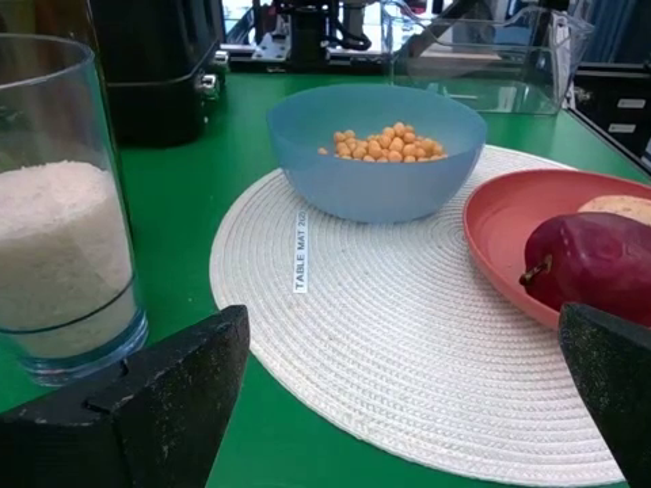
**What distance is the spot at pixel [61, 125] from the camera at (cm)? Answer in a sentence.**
The spot at pixel [61, 125] sits about 16.5 cm away.

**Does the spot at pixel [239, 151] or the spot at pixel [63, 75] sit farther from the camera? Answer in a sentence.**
The spot at pixel [239, 151] sits farther back.

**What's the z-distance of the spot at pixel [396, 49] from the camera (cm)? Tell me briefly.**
57.9 cm from the camera.

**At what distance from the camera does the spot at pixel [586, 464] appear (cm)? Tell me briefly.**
18.6 cm from the camera.

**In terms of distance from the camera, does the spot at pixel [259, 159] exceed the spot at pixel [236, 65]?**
no

